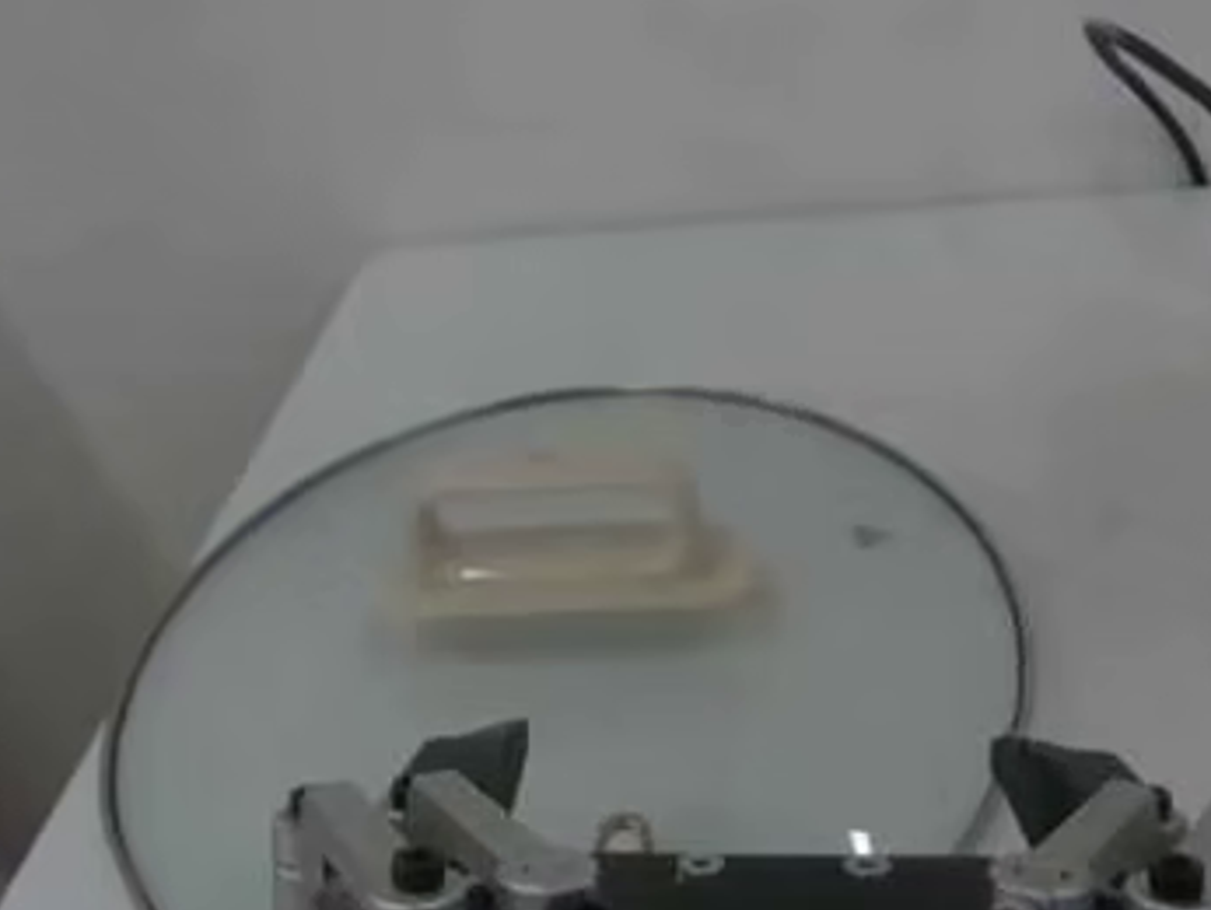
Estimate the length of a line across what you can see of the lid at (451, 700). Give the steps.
Actual size ≈ 28.1 cm
Endpoints: (104, 793), (997, 554)
Size in the image = √((997 - 104)² + (793 - 554)²) = 924 px
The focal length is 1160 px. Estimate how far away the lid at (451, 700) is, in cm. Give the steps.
Distance = focal length · actual size / size in the image = 1160 · 28.1 / 924 = 35.3 cm
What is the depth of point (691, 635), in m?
0.357
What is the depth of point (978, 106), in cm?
58.7
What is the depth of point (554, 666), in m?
0.351
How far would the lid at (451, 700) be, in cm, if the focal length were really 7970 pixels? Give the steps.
Distance = focal length · actual size / size in the image = 7970 · 28.1 / 924 = 242.4 cm
